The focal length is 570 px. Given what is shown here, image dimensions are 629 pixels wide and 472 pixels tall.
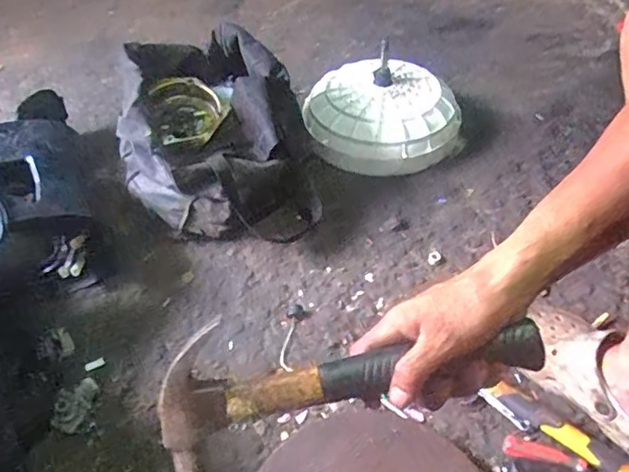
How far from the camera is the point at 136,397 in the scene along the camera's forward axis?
0.71 metres

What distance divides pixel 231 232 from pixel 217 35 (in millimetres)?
334

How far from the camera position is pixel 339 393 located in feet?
1.35

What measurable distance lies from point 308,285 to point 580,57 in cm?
94.9

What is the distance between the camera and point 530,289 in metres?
0.40

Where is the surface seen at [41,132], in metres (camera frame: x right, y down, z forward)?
(-0.432, -0.164, 0.895)

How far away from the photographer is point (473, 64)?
1319 millimetres

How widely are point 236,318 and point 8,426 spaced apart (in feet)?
0.98

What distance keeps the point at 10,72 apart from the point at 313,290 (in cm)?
98.3

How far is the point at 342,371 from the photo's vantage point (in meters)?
0.41

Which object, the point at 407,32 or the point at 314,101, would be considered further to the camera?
the point at 407,32

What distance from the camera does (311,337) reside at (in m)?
0.77

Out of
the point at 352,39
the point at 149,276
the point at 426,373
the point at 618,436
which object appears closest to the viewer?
the point at 426,373

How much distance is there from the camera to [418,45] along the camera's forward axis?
142.1 cm

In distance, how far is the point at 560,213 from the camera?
0.41 meters

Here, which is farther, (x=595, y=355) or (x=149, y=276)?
(x=149, y=276)

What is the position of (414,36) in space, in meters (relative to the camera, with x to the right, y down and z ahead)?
(0.256, -0.513, 1.451)

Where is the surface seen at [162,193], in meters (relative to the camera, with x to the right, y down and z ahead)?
(-0.235, -0.066, 0.875)

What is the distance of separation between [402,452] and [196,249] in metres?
0.45

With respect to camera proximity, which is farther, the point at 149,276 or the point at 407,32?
the point at 407,32

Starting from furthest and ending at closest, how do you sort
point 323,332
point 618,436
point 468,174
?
point 468,174
point 323,332
point 618,436

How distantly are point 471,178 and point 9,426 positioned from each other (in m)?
0.80

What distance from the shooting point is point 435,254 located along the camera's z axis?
878 mm
